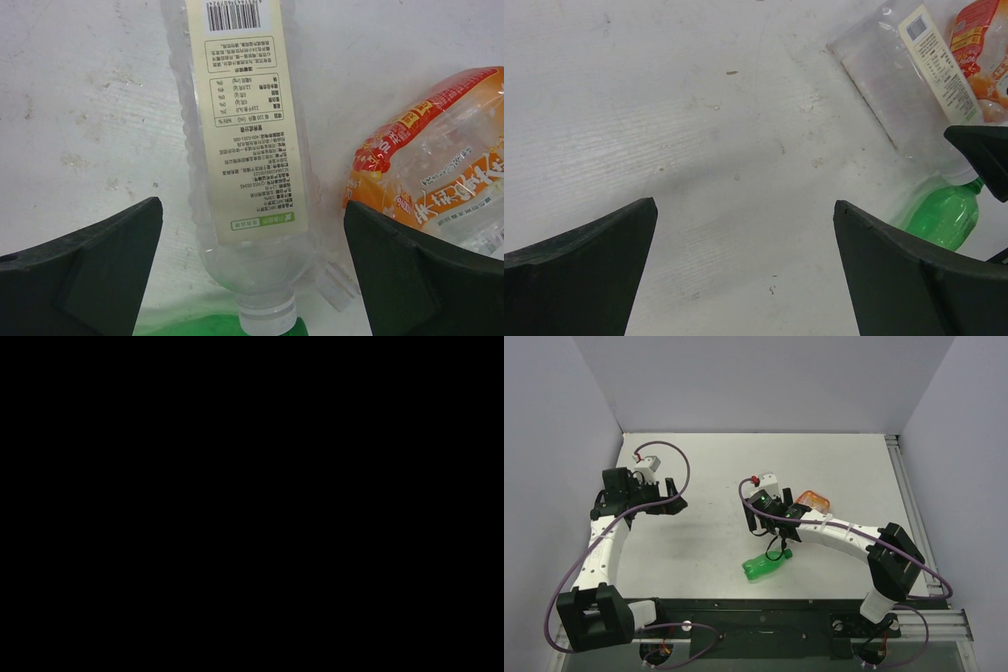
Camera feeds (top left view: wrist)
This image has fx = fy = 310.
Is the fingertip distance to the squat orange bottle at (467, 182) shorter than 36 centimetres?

Yes

